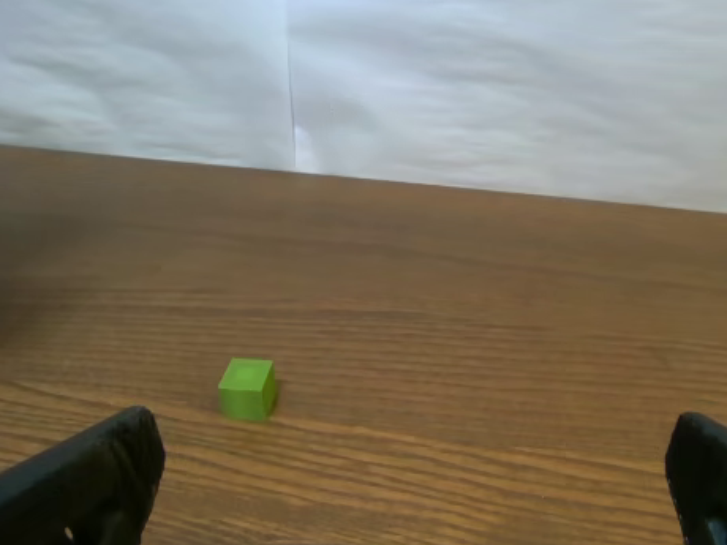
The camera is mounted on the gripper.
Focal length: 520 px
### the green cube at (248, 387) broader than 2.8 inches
No

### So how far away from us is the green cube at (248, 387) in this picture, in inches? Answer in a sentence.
I'd estimate 12.0 inches.

